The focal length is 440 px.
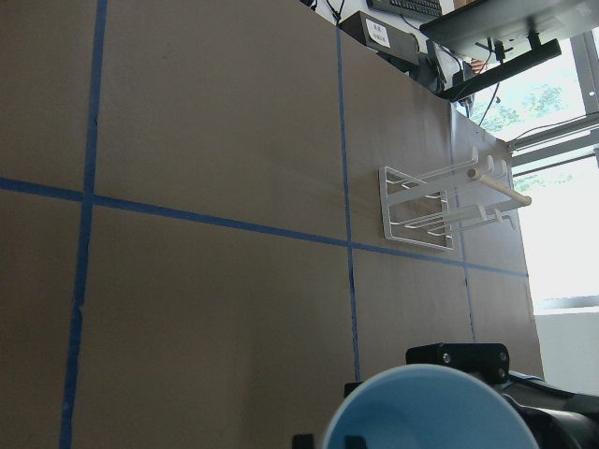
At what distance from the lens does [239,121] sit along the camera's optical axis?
1.870ft

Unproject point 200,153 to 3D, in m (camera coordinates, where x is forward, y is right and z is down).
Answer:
(0.516, -0.118, -0.087)

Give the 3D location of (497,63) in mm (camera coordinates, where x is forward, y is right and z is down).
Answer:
(1221, 555, -461)

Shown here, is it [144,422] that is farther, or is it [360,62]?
[360,62]

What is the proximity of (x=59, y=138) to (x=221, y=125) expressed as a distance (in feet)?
0.638

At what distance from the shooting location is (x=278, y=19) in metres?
0.667

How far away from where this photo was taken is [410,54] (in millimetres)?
1056

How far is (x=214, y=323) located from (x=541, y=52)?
1004 mm

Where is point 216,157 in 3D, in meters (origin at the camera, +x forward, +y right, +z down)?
(0.532, -0.102, -0.085)

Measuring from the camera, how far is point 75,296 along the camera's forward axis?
389mm

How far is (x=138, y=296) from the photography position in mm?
430

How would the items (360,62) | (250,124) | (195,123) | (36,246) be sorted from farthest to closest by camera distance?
(360,62), (250,124), (195,123), (36,246)

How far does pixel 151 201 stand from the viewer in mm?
459

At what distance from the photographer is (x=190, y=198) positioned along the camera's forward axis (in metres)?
0.494

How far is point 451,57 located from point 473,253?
72.1 cm

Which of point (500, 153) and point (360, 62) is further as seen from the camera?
point (500, 153)

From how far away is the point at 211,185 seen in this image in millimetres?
518

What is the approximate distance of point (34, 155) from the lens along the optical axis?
15.25 inches

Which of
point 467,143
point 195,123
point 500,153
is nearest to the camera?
point 195,123

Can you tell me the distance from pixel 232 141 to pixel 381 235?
1.063ft

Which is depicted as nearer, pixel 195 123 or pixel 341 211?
pixel 195 123

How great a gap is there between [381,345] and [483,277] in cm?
44.8

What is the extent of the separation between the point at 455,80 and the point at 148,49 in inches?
44.31
